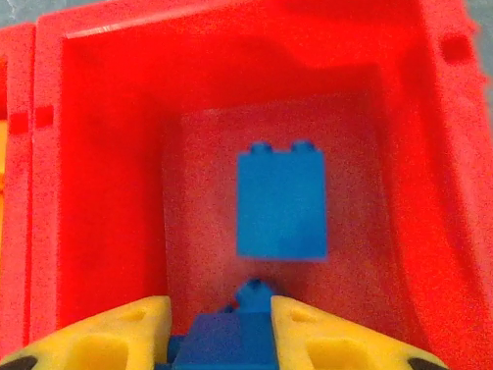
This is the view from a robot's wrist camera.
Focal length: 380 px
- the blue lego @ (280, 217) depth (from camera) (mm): 136
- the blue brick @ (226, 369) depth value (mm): 65
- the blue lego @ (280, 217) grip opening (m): 0.03
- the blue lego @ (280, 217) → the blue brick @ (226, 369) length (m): 0.08
